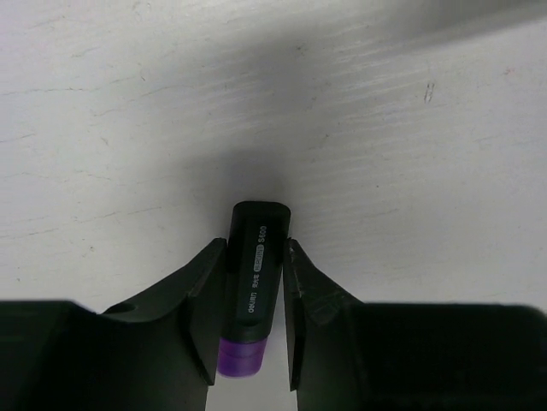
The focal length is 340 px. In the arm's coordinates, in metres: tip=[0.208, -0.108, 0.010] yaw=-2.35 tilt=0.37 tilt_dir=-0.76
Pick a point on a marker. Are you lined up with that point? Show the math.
Marker: pixel (255, 283)
Spot straight below the gripper: (255, 246)
Offset right in the picture ≈ 0.000 m
Offset up in the picture ≈ -0.013 m
Picture right, in the arm's axes = (cos(yaw), sin(yaw)) = (cos(-2.35), sin(-2.35)) = (-0.703, -0.711)
Picture up, in the arm's axes = (-sin(yaw), cos(yaw)) = (0.711, -0.703)
Move = offset right * picture right + offset up * picture up = 0.000 * (-0.703, -0.711) + (-0.013) * (0.711, -0.703) = (-0.009, 0.009) m
New position = tip + move = (0.208, -0.108) + (-0.009, 0.009) = (0.199, -0.099) m
Length of the move = sqrt((-0.009)^2 + 0.009^2) = 0.013 m
Lined up (within 0.02 m)? 0.013 < 0.02, so yes
